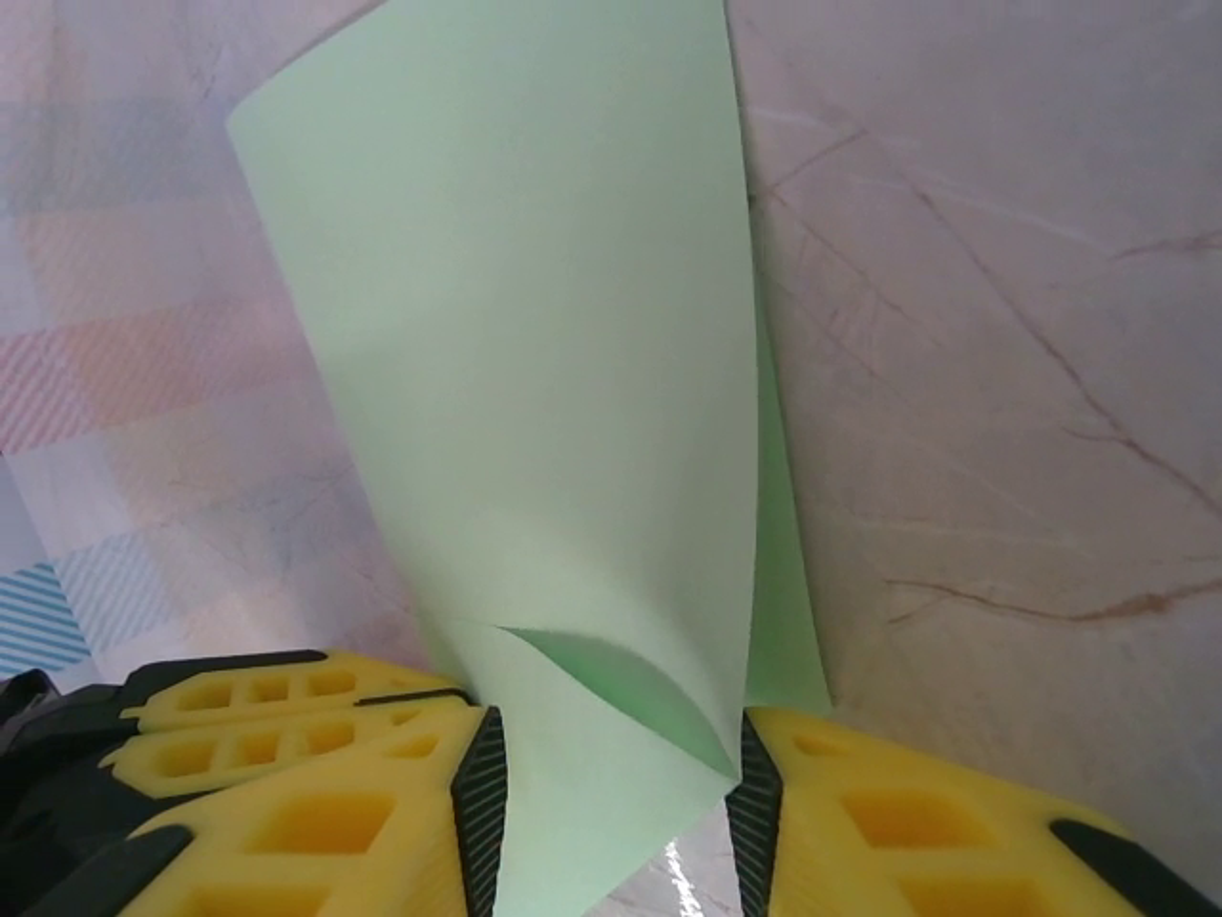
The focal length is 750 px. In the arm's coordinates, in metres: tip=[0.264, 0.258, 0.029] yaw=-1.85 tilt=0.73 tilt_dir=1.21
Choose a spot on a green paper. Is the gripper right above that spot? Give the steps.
Green paper: at (499, 190)
Spot straight below the gripper: (703, 669)
Offset right in the image ≈ -0.036 m
Offset up in the image ≈ 0.063 m
Image right, in the arm's axes = (cos(yaw), sin(yaw)) = (cos(-1.85), sin(-1.85)) = (-0.276, -0.961)
Image up, in the arm's axes = (-sin(yaw), cos(yaw)) = (0.961, -0.276)
Move = offset right × image right + offset up × image up = -0.036 × (-0.276, -0.961) + 0.063 × (0.961, -0.276) = (0.070, 0.017) m
Target = tip + move = (0.264, 0.258) + (0.070, 0.017) = (0.334, 0.275) m
Length of the move = √(0.070² + 0.017²) = 0.072 m
Lined up (within 0.02 m)? 0.072 ≥ 0.02, so no
